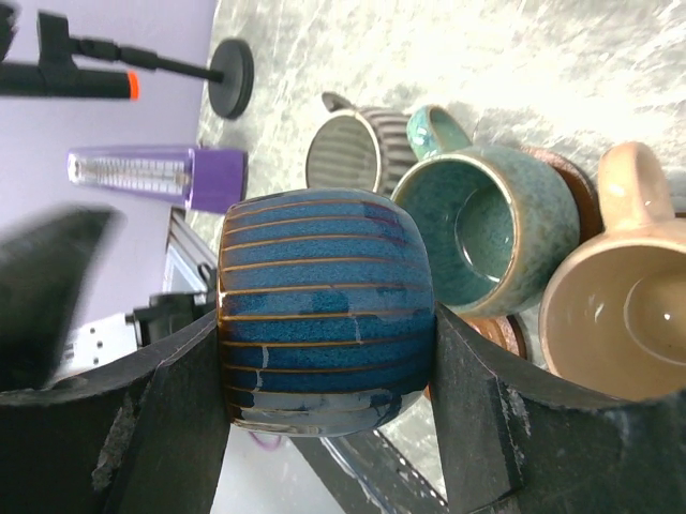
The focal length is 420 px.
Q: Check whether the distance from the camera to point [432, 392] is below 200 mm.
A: Yes.
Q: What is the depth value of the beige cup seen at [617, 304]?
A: 239 mm.
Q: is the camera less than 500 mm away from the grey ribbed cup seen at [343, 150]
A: Yes.
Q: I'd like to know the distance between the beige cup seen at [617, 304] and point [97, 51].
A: 564 mm.
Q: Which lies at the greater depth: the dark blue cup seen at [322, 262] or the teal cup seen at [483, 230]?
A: The teal cup.
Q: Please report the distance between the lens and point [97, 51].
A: 475 mm.
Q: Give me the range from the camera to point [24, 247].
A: 114 mm.
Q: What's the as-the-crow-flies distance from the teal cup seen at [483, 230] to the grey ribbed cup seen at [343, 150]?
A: 133 mm.
